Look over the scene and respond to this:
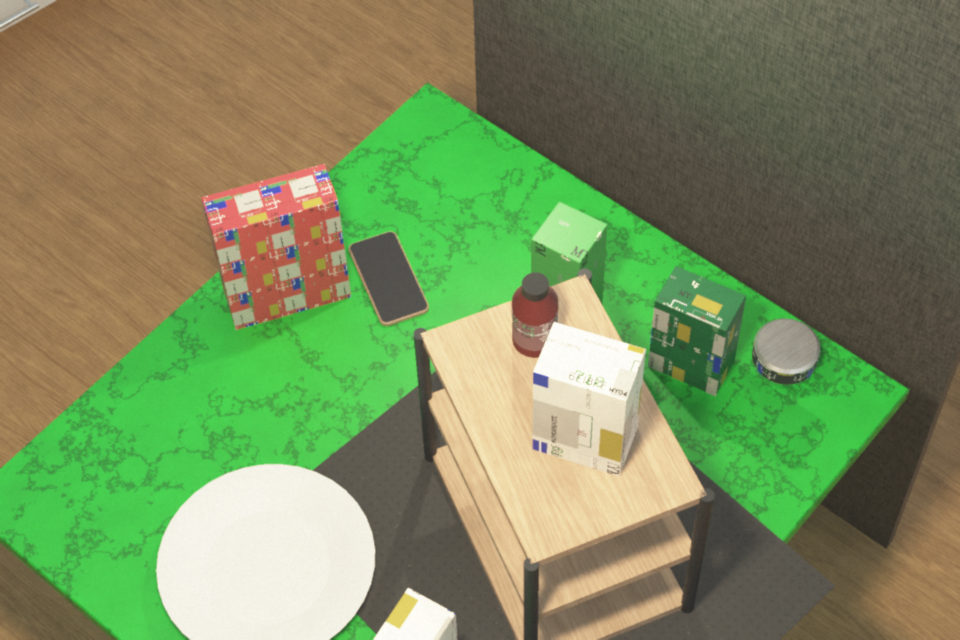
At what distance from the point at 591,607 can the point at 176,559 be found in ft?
1.663

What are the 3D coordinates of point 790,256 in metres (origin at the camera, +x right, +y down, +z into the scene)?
(0.433, -0.089, 2.570)

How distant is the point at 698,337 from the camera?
228.7 cm

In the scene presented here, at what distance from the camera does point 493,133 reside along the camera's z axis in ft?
8.600

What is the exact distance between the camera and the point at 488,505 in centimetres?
212.4

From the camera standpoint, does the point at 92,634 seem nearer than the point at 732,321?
No

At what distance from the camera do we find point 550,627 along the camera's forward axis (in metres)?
2.185

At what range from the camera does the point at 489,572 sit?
87.66 inches

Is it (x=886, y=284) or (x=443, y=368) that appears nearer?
(x=443, y=368)

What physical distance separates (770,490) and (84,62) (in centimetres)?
182.6

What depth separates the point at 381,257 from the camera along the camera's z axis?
8.188 feet

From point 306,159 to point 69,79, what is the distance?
19.96 inches

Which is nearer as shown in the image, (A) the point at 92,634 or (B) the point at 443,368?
(B) the point at 443,368

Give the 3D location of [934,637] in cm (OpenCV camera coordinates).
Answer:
(70.6, 49.3, 286.1)

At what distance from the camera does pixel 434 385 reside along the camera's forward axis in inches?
94.08

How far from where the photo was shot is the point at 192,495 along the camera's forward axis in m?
2.283

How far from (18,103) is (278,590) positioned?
1596mm
